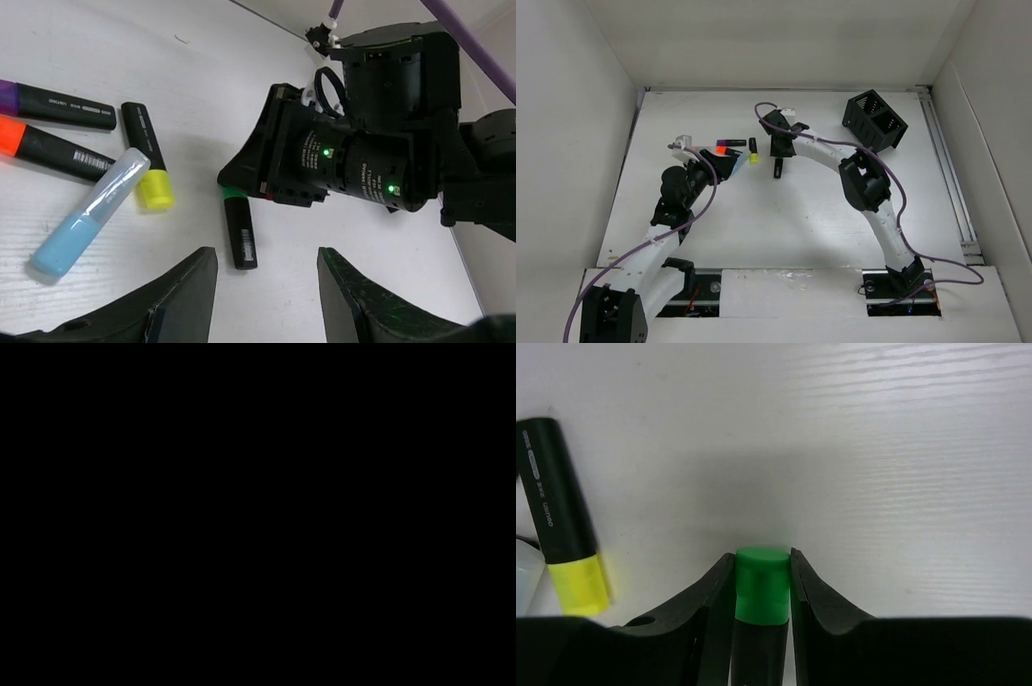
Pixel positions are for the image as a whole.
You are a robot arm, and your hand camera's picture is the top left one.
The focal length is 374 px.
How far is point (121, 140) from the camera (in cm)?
33.1
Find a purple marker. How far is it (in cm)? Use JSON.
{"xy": [40, 97], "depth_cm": 28.0}
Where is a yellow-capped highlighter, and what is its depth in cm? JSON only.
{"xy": [156, 189], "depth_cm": 31.8}
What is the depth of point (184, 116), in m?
0.393
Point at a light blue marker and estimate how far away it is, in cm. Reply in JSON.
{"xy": [88, 213], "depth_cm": 26.7}
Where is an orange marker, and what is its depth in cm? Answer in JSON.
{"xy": [40, 145], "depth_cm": 26.7}
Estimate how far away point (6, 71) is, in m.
0.286
